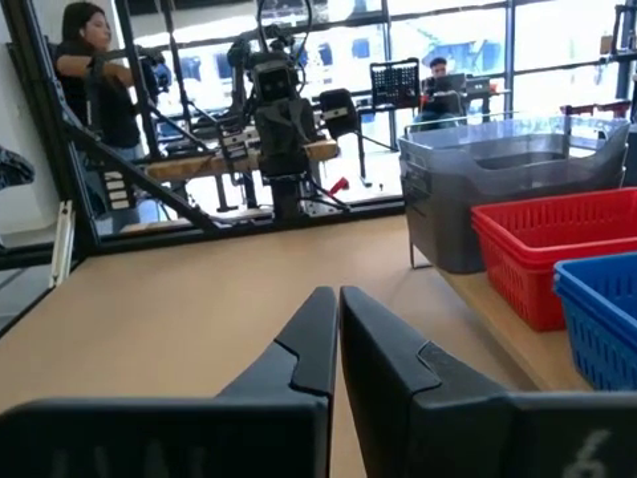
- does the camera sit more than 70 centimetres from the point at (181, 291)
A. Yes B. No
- B
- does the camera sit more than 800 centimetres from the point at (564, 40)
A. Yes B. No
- B
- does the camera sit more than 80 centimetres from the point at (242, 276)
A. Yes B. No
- B
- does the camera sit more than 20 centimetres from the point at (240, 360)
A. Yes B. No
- A
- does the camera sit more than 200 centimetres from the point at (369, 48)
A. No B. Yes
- B
